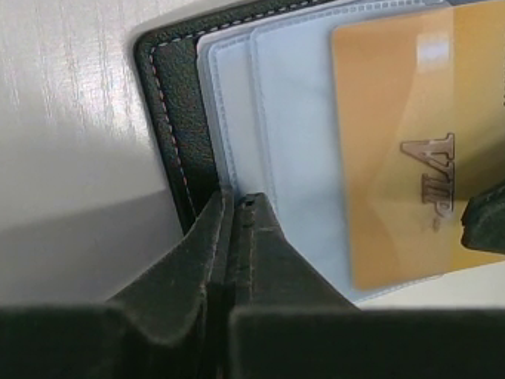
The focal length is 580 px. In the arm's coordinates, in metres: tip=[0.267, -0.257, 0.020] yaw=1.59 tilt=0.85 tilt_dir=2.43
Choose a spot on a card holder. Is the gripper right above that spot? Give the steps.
Card holder: at (166, 51)
Spot straight below the gripper: (231, 198)
Error right in the image ≈ -0.018 m
Error up in the image ≈ 0.040 m
Image right, in the arm's axes = (cos(yaw), sin(yaw)) = (cos(1.59), sin(1.59)) = (-0.019, 1.000)
Image up, in the arm's axes = (-sin(yaw), cos(yaw)) = (-1.000, -0.019)
Move = error right × image right + error up × image up = -0.018 × (-0.019, 1.000) + 0.040 × (-1.000, -0.019) = (-0.040, -0.019) m
Goal = tip + move = (0.267, -0.257) + (-0.040, -0.019) = (0.227, -0.276) m
Length of the move = √((-0.040)² + (-0.019)²) = 0.044 m
Lined up (within 0.02 m)? 0.044 ≥ 0.02, so no
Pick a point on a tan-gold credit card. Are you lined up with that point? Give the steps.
Tan-gold credit card: at (436, 82)
Spot straight below the gripper: (231, 198)
Error right in the image ≈ 0.042 m
Error up in the image ≈ 0.030 m
Image right, in the arm's axes = (cos(yaw), sin(yaw)) = (cos(1.59), sin(1.59)) = (-0.019, 1.000)
Image up, in the arm's axes = (-sin(yaw), cos(yaw)) = (-1.000, -0.019)
Move = error right × image right + error up × image up = 0.042 × (-0.019, 1.000) + 0.030 × (-1.000, -0.019) = (-0.031, 0.041) m
Goal = tip + move = (0.267, -0.257) + (-0.031, 0.041) = (0.236, -0.216) m
Length of the move = √((-0.031)² + 0.041²) = 0.051 m
Lined up (within 0.02 m)? 0.051 ≥ 0.02, so no
